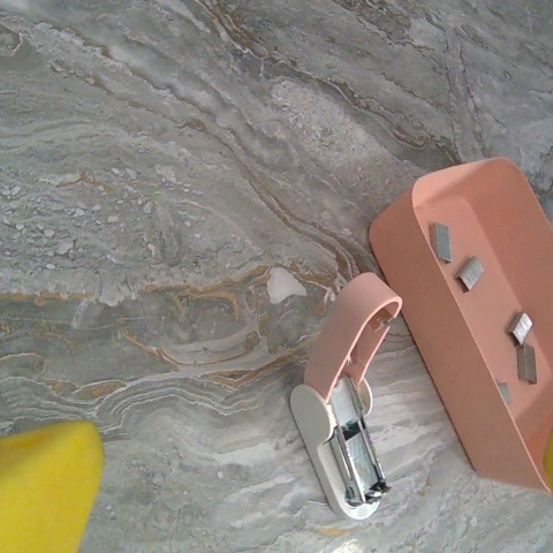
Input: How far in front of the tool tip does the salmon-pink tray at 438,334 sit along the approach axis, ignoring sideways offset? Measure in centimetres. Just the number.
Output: 13.6
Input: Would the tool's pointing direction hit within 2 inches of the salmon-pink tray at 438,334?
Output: no
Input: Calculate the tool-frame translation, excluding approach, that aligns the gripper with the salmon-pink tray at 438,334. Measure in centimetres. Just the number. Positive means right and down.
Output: [6.2, 6.0]
